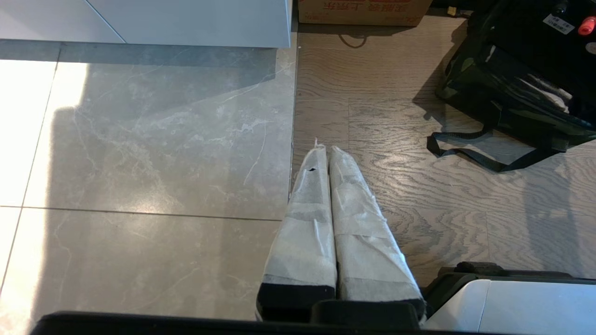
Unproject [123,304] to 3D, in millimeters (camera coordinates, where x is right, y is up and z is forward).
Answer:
(-363, -270, 607)

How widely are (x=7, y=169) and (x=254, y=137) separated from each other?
56.3cm

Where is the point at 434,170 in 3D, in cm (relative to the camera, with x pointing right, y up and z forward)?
(30.2, 0.8, 66.9)

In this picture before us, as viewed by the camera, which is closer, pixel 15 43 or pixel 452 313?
pixel 452 313

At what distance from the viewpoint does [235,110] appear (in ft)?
2.297

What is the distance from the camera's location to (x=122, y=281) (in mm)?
616

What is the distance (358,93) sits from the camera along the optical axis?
0.709 meters

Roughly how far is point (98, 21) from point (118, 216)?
39.4cm

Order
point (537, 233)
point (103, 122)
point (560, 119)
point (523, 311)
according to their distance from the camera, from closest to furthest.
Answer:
point (523, 311) < point (560, 119) < point (537, 233) < point (103, 122)

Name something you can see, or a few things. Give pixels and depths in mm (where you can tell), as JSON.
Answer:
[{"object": "bag", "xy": [484, 88], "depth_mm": 612}, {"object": "case", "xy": [535, 28]}]

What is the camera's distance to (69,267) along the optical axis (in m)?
0.627

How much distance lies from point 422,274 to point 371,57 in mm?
515

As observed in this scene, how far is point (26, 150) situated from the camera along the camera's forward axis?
0.679 metres

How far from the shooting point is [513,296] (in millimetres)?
376

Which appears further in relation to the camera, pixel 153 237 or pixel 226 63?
pixel 226 63

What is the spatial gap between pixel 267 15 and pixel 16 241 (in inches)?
28.28

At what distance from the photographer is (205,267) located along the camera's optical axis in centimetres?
62.0

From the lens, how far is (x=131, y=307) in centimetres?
60.3
